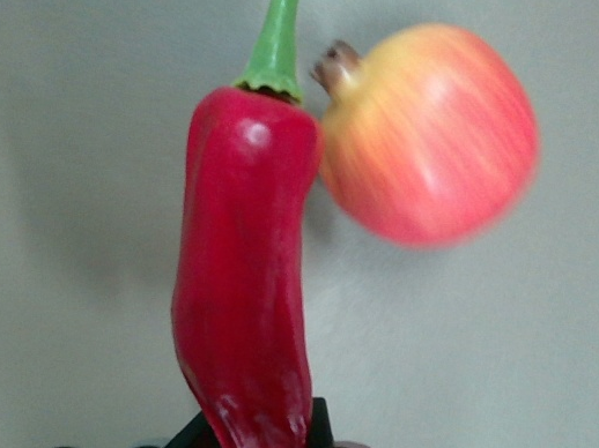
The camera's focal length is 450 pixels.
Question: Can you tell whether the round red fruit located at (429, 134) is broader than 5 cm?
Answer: yes

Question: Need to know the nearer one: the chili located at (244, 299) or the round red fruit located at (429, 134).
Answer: the chili

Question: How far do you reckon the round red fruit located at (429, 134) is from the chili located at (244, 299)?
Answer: 77 mm

